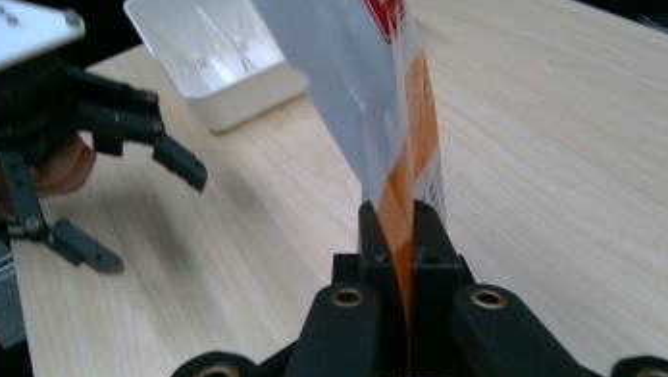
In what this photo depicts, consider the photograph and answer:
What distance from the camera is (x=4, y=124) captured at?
23.7cm

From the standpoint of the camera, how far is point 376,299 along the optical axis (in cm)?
7.1

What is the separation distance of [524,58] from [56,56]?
38.7 cm

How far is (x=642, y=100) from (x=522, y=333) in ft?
1.259

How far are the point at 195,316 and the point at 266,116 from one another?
20.4 cm

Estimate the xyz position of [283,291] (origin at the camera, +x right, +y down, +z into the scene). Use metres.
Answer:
(-0.034, 0.070, 0.285)

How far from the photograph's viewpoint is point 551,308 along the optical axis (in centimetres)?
24.6

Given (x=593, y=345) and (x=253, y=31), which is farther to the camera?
(x=253, y=31)

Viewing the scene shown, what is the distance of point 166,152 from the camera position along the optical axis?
27.3cm

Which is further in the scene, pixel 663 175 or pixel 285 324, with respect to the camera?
pixel 663 175

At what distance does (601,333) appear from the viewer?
0.763ft

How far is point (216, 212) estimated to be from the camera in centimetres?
34.1

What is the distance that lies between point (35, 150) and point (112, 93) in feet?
0.182

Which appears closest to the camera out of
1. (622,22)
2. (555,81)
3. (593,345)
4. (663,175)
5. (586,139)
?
(593,345)

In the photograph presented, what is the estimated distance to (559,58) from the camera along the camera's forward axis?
1.314 feet

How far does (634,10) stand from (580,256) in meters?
1.600

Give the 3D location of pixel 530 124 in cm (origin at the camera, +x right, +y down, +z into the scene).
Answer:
(16.7, -5.5, 34.9)

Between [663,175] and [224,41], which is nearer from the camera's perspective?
[663,175]

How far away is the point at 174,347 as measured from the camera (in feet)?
0.891

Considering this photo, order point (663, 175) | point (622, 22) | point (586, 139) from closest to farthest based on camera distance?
1. point (663, 175)
2. point (586, 139)
3. point (622, 22)

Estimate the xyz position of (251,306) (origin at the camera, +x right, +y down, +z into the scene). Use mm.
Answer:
(-55, 79, 281)

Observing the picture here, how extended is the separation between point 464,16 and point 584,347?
1.242 feet

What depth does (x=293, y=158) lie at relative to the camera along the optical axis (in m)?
0.367
